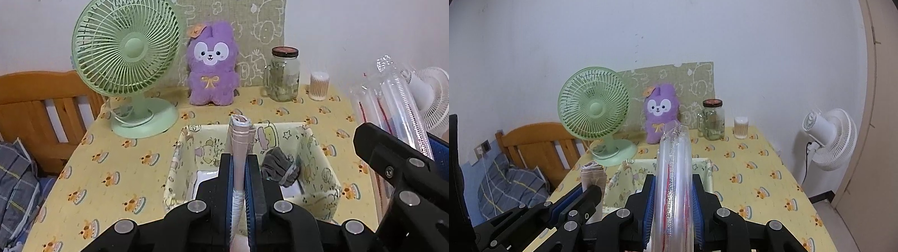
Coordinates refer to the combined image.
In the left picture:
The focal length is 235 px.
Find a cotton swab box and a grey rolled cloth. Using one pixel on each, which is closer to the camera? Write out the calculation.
Cotton swab box: pixel (320, 85), depth: about 62.8 cm
Grey rolled cloth: pixel (280, 165), depth: about 33.7 cm
Depths: 33.7 < 62.8
Closer to the camera: grey rolled cloth
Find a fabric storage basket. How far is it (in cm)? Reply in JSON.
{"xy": [324, 172], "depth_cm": 26.4}
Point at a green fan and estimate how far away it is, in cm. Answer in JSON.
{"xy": [126, 55], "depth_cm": 36.4}
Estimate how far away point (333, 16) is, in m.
0.663
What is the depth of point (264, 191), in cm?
9.1
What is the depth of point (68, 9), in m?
0.543
